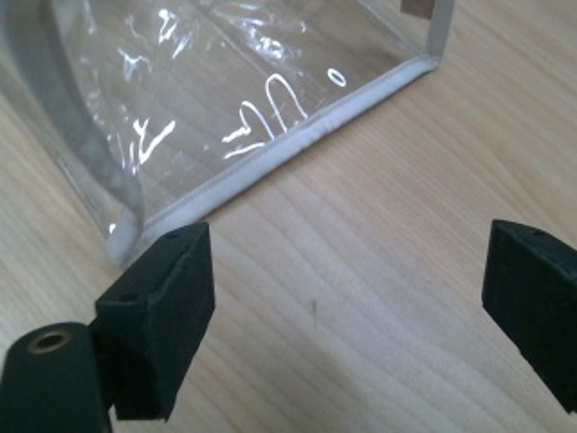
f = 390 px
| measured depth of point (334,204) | 17.1 cm |
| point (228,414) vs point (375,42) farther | point (375,42) |
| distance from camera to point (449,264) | 16.7 cm |
